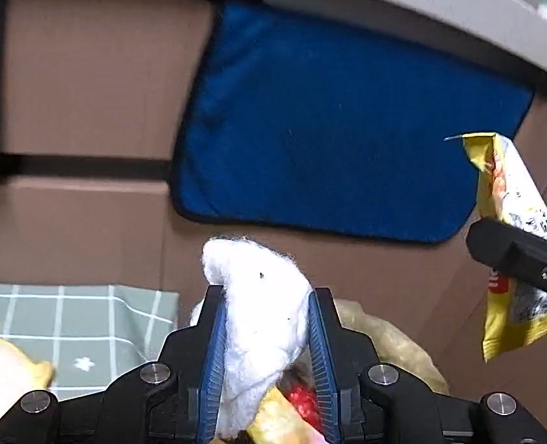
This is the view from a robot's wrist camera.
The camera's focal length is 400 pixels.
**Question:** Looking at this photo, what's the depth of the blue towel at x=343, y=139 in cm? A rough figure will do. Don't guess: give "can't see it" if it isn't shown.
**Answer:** ~33 centimeters

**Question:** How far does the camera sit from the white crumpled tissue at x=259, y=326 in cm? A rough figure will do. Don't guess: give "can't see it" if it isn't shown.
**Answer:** ~10 centimeters

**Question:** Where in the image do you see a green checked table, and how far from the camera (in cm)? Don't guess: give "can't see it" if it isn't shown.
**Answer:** x=59, y=319, 30 centimeters

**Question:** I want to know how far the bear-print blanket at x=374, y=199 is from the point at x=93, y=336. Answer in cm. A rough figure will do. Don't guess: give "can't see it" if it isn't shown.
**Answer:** can't see it

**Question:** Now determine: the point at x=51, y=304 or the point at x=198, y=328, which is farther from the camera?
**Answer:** the point at x=51, y=304

